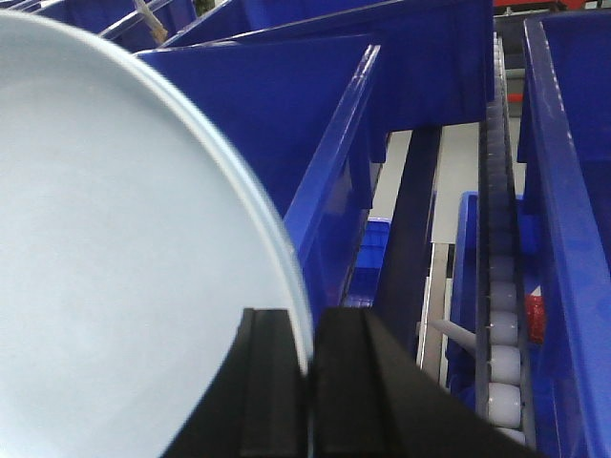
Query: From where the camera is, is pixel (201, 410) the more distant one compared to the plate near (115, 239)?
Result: no
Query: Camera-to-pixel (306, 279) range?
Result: 315 mm
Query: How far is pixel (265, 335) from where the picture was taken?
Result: 100 mm
